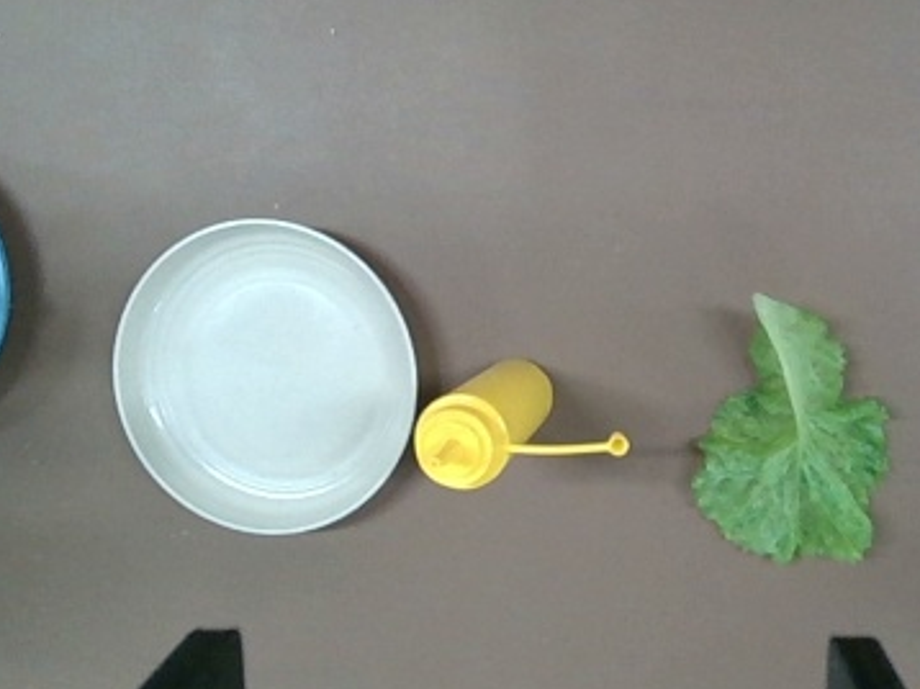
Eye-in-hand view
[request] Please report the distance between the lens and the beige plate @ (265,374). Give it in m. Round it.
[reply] Roughly 0.64 meters from the viewpoint.
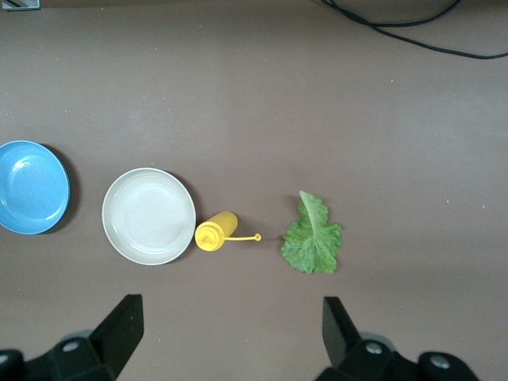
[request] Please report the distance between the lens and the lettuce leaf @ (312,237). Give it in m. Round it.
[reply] Roughly 0.59 meters from the viewpoint.
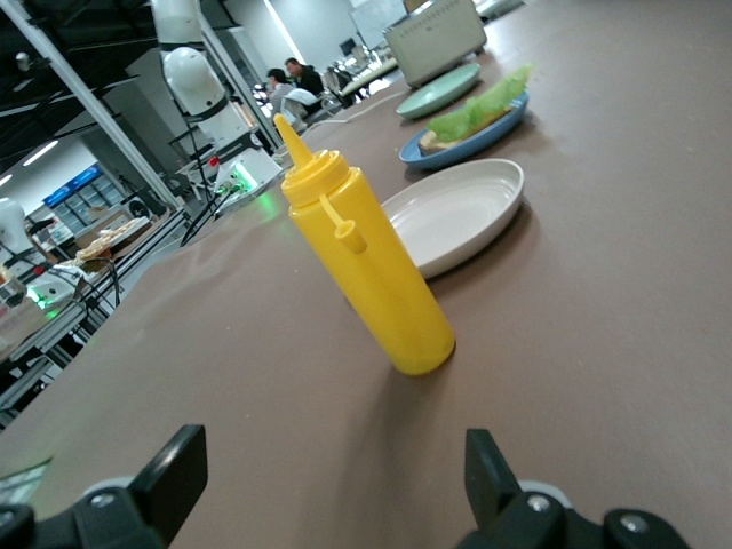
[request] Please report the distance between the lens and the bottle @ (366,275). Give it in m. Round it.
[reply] Roughly 0.26 meters from the viewpoint.
